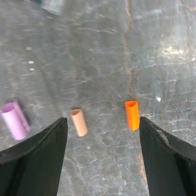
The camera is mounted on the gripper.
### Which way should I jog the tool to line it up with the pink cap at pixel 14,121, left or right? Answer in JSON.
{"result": "left"}

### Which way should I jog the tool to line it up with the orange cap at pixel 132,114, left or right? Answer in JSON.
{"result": "right"}

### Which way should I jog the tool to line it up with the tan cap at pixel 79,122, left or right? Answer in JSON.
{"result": "left"}

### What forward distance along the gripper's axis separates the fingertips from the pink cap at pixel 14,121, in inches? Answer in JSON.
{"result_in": 0.8}

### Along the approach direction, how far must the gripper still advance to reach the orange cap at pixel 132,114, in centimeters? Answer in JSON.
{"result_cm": 2.1}

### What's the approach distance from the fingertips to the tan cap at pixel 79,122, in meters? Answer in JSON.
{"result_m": 0.021}

